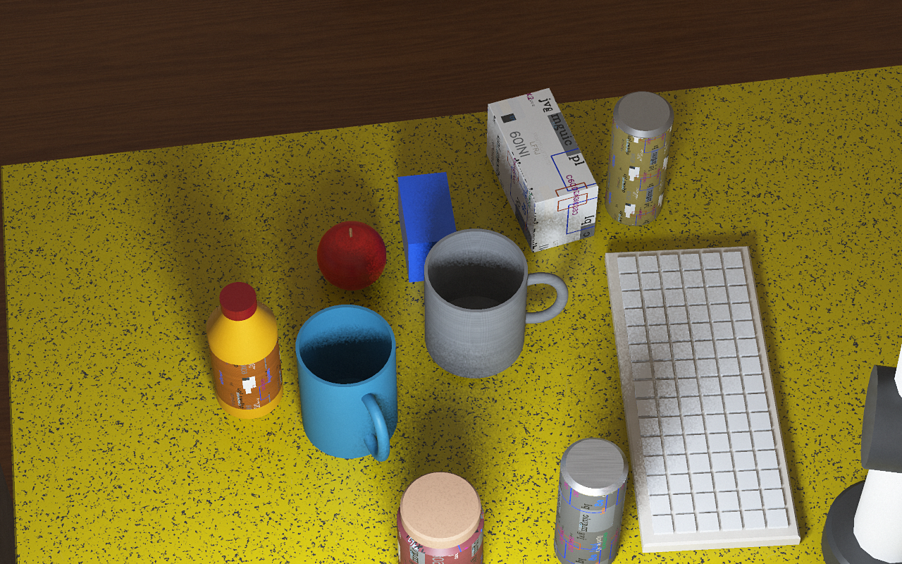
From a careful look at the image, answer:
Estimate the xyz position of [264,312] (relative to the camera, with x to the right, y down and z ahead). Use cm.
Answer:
(-15.4, 2.5, 182.3)

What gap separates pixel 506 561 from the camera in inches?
71.44

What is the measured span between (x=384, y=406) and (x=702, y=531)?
28.2 cm

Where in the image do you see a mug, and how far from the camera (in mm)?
(348,359), 1892 mm

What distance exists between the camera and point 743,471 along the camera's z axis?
6.069ft

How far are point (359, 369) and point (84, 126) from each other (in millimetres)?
1363

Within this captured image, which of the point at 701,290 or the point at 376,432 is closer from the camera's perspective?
the point at 376,432

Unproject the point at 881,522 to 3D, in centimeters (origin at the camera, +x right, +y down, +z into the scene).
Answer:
(33.9, 18.9, 173.5)

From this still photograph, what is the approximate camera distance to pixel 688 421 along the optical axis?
187.5 centimetres

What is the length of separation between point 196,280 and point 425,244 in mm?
213

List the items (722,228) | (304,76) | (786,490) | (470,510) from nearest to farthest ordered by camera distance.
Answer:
(470,510)
(786,490)
(722,228)
(304,76)

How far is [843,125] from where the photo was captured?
209.0 centimetres

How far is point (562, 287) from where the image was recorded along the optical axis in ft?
6.197

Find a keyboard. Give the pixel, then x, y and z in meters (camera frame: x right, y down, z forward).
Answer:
(699, 401), at (0.212, 0.102, 1.887)

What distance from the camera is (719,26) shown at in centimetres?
327.4

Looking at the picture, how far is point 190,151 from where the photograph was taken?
6.786 ft

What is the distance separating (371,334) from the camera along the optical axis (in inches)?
72.89

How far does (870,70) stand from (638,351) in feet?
1.368
